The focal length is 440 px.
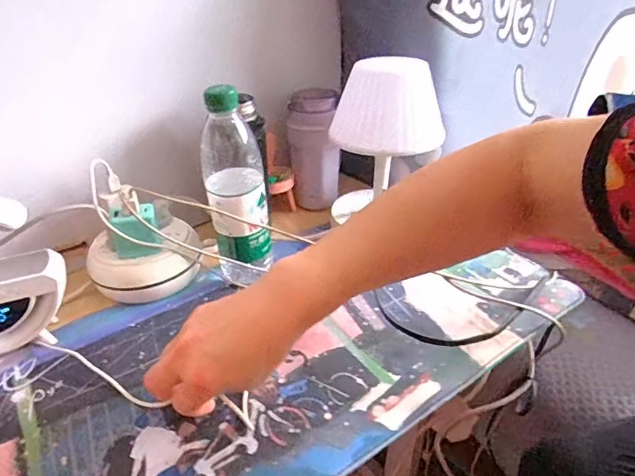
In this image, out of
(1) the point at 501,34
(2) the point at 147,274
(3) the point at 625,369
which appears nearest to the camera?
(2) the point at 147,274

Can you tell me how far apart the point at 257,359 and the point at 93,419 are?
0.585 ft

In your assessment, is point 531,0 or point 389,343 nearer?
point 389,343

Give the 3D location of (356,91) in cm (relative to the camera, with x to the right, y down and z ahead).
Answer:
(4.1, -15.9, 48.9)

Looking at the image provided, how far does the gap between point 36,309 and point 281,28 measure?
0.591 meters

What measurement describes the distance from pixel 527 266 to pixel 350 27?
1.355 feet

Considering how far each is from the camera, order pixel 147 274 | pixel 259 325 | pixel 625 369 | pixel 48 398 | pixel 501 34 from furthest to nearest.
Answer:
1. pixel 501 34
2. pixel 625 369
3. pixel 147 274
4. pixel 48 398
5. pixel 259 325

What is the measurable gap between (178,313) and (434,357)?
0.893 feet

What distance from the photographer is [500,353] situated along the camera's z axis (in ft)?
1.427

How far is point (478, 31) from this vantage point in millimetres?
614

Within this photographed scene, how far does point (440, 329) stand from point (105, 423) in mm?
329

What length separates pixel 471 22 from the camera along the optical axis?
1.981 feet

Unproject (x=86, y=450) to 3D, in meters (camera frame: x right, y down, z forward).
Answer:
(-0.188, 0.173, 0.349)

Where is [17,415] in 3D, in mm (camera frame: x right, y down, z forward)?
(-263, 156, 371)

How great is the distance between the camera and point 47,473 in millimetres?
333

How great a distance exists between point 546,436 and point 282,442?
0.403 meters

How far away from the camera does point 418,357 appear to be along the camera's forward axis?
0.433m

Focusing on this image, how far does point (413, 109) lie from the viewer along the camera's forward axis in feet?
1.614

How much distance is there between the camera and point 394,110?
486mm

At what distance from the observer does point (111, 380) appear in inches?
15.78

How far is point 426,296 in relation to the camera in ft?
1.657

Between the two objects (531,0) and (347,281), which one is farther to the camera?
(531,0)

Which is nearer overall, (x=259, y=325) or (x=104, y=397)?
(x=259, y=325)
